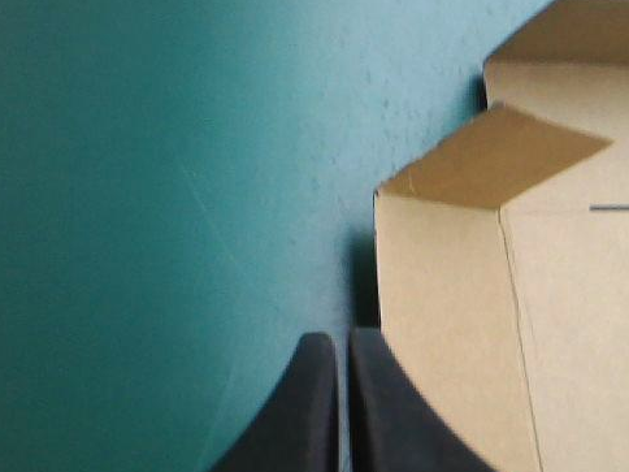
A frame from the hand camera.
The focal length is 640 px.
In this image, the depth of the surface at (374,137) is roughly 392 mm.
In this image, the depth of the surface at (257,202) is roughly 369 mm.
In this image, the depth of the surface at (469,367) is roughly 356 mm.
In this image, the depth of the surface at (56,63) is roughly 373 mm.
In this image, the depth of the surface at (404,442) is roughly 80 mm.
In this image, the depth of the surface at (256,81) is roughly 390 mm.
